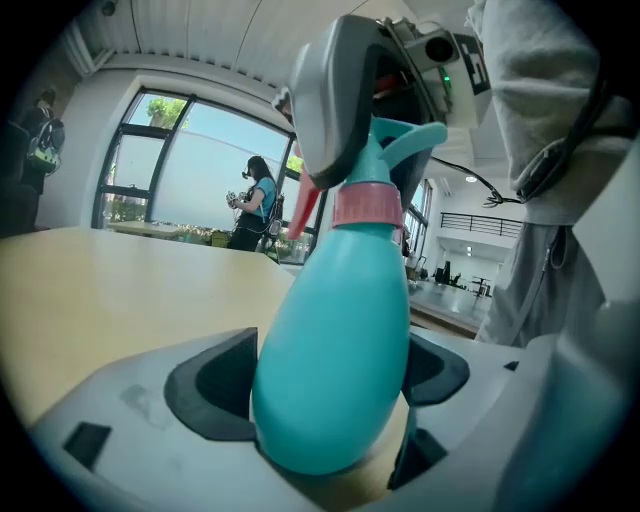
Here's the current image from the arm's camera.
closest between the spot at pixel x=226, y=179 and the teal spray bottle @ x=335, y=359 ... The teal spray bottle @ x=335, y=359
the spot at pixel x=454, y=193 z-depth ... 5.95 meters
the spot at pixel x=282, y=120 observed depth ... 1.80 meters
the spot at pixel x=213, y=186 or the spot at pixel x=290, y=175 in front ... The spot at pixel x=213, y=186
Distance (the spot at pixel x=290, y=175, the teal spray bottle @ x=335, y=359) ... 2.68 meters
estimated depth of the spot at pixel x=284, y=255 ... 2.72 meters
the spot at pixel x=315, y=228 camera distance ... 2.81 meters
range the spot at pixel x=282, y=120 to the spot at pixel x=226, y=179 ... 1.23 meters
